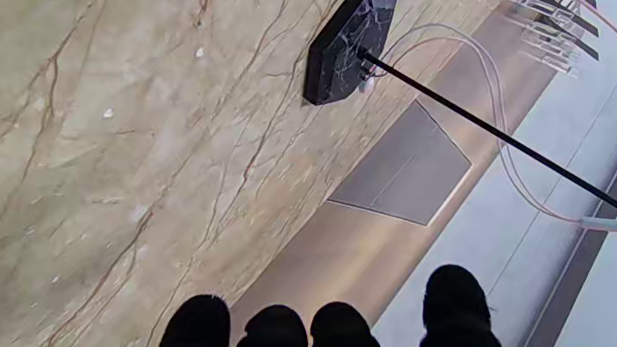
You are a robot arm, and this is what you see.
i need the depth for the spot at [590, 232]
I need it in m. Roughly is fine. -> about 0.62m
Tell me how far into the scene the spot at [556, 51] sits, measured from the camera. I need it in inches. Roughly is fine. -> about 30in
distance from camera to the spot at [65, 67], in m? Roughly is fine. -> about 0.17m
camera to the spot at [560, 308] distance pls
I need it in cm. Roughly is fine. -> about 57cm
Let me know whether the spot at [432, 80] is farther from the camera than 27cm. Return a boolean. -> true
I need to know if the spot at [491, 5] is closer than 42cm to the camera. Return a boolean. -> false
